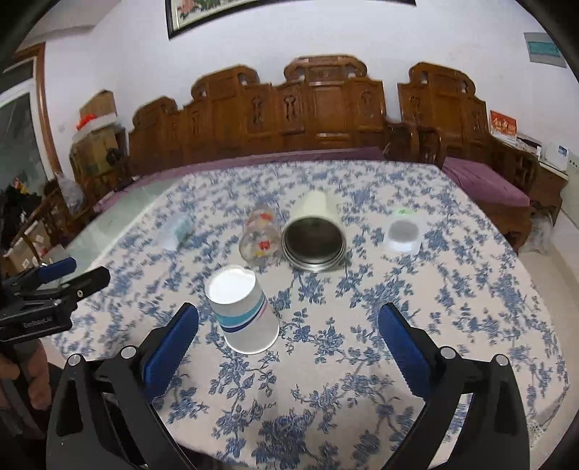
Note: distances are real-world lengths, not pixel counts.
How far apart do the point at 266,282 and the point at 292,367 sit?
0.448 feet

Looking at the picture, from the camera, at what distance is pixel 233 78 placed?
1174 mm

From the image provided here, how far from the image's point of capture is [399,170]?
2.062ft

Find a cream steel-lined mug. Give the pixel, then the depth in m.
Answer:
[316, 231], 0.332 m

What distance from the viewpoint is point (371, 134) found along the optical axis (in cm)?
117.9

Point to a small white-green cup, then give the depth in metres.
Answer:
[402,231], 0.318 metres

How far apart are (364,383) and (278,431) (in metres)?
0.10

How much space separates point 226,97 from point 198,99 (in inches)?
9.50

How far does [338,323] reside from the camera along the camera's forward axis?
252mm

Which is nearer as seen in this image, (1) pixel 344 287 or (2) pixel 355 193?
(1) pixel 344 287

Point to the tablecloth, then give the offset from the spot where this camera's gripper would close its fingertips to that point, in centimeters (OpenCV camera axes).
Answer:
(325,362), offset (3.9, 9.1, 8.5)

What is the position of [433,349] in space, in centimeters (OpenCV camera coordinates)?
(5.9, 4.3, 6.9)

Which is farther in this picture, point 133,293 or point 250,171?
point 250,171

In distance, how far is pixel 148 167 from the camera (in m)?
1.59

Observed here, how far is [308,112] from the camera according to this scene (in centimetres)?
121.5

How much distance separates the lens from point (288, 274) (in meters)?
0.33

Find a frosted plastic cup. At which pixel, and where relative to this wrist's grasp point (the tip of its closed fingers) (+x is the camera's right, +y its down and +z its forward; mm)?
[177, 231], offset (-222, -60, 277)

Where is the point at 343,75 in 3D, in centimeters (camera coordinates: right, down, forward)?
(34.0, -103.9, 106.3)

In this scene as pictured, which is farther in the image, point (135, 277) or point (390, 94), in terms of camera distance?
point (390, 94)

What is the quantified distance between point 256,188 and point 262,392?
0.52 m

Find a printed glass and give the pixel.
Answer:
[261, 237]

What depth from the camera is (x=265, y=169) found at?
734 mm
